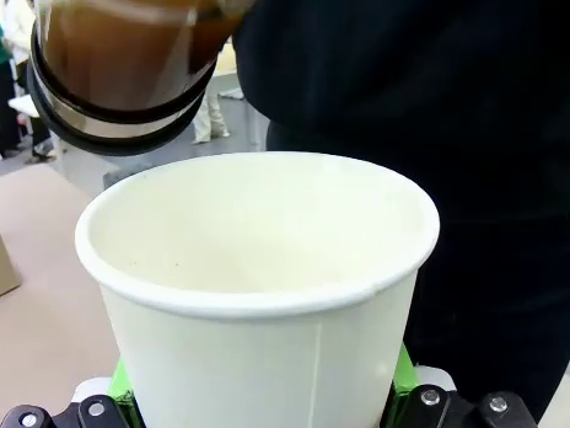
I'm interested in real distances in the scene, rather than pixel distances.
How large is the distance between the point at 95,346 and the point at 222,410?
268 millimetres

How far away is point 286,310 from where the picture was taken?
0.214 ft

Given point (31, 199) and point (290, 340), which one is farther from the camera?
point (31, 199)

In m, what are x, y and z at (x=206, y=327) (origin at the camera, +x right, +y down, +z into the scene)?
(-0.012, 0.018, 0.067)

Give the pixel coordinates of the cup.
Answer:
[262, 297]

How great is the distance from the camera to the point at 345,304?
0.067 m

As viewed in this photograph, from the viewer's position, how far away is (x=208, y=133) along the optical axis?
158.01 inches

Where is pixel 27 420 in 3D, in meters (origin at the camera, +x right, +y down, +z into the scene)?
(-0.057, 0.047, 0.082)

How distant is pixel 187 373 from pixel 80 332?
11.33 inches

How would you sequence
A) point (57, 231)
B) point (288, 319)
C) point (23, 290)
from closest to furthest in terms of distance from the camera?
point (288, 319) → point (23, 290) → point (57, 231)

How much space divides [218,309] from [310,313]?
1.4 centimetres

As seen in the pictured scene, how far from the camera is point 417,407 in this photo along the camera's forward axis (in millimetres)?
92

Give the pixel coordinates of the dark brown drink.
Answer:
(127, 33)

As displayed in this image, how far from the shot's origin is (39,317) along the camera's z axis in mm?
332

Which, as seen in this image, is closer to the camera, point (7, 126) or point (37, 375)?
point (37, 375)

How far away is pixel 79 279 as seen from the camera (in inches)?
15.06

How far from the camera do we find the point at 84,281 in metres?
0.382

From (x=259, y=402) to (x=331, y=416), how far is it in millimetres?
16

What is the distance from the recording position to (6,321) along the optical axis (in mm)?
329
